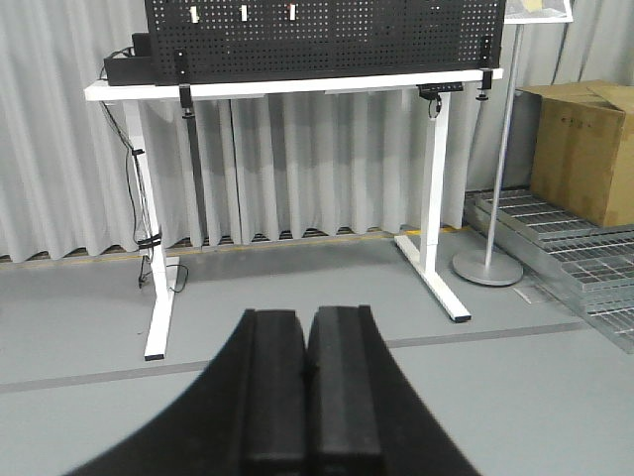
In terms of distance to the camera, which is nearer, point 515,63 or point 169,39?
point 169,39

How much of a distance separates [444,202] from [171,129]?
130.5 centimetres

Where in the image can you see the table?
(298, 88)

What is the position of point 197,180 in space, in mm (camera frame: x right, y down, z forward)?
(-474, -153, 2103)

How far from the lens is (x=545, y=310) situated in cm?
174.8

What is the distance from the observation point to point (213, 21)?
1.268 metres

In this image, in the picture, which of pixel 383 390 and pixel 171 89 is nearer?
pixel 383 390

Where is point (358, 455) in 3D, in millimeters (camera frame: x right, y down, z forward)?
(8, 36, 74)

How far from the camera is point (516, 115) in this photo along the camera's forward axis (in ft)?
7.803

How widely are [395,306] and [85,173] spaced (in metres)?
1.381

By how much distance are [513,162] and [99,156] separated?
197.0 cm

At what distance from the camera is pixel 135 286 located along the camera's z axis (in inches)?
76.56

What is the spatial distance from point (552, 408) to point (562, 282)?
0.600 m

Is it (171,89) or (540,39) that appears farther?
(540,39)

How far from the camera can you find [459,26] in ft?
4.535

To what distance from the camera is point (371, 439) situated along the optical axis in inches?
2.98

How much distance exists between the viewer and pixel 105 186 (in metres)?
2.091

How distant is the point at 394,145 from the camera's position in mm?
2180
